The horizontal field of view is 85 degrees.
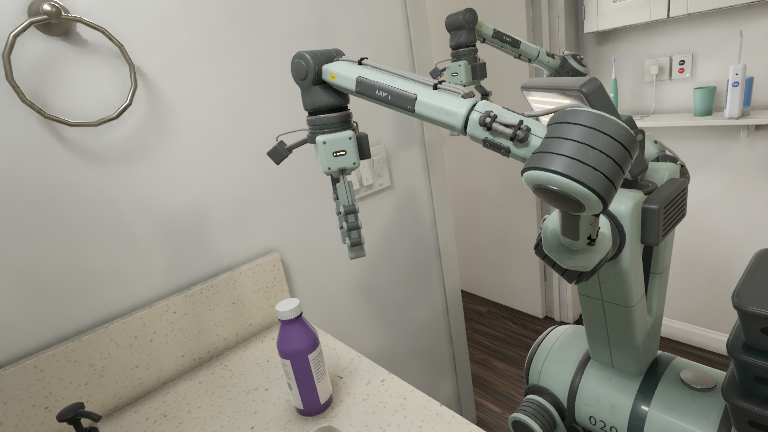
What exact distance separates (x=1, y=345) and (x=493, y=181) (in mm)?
1891

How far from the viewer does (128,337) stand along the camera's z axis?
0.76m

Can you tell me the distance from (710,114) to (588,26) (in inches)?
20.77

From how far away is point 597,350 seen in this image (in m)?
0.91

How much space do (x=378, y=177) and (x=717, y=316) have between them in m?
1.60

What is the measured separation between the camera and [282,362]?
2.120ft

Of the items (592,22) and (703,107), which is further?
(592,22)

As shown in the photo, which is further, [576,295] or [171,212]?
[576,295]

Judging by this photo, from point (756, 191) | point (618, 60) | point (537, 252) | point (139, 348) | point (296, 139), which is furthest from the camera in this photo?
point (618, 60)

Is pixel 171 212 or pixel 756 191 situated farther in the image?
pixel 756 191

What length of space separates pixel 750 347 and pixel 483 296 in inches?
70.39

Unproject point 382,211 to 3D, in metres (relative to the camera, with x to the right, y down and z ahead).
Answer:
(-0.004, -0.013, 1.157)

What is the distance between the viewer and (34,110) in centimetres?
61.8

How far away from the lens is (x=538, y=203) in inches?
77.54

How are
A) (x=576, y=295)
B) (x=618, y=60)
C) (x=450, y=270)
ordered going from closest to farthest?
(x=450, y=270) < (x=618, y=60) < (x=576, y=295)

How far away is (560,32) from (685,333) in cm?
139.7

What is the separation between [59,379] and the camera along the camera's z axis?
0.70 metres

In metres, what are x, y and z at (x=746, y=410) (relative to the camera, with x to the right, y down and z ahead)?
(0.590, 0.316, 0.678)

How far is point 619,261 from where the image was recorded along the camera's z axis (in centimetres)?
73.5

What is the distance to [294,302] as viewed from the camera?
641 millimetres

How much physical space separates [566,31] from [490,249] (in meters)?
1.11

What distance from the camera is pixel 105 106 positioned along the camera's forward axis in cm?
70.9

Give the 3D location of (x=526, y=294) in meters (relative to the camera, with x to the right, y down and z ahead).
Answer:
(0.747, 0.411, 2.183)
